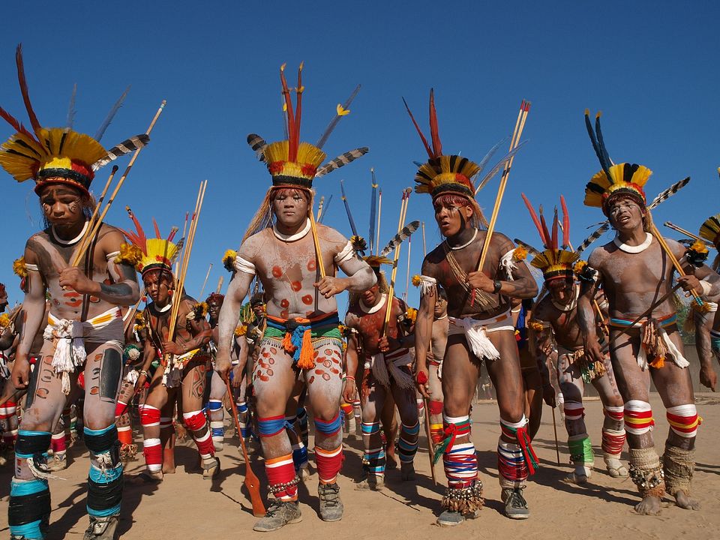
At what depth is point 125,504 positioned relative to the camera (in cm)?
499

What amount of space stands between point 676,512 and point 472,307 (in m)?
2.08

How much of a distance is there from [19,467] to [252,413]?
194 inches

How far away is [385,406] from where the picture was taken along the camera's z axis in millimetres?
6258

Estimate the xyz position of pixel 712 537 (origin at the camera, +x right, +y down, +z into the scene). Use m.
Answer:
(2.22, 1.68, 3.50)

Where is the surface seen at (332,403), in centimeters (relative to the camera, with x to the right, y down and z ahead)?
(-21, 103, 430)

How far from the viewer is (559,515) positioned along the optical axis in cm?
420

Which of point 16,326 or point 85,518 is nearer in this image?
point 85,518

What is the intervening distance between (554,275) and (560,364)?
1026 mm

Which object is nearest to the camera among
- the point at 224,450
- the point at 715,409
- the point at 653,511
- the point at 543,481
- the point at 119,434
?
the point at 653,511

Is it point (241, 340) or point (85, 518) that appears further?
point (241, 340)

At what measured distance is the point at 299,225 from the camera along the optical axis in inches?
180

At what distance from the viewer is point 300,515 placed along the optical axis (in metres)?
4.25

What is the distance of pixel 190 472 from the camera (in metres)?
6.62

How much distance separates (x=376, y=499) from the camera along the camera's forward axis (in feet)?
16.2

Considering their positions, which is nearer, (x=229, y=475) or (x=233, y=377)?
(x=229, y=475)

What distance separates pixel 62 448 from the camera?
745cm

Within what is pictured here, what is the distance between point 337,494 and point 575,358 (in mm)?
3263

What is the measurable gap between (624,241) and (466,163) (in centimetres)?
153

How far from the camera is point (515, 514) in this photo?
410 centimetres

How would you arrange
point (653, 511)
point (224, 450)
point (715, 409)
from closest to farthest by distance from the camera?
point (653, 511) → point (224, 450) → point (715, 409)

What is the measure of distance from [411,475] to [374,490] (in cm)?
60

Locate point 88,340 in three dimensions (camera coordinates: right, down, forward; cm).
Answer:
(-194, 50, 398)
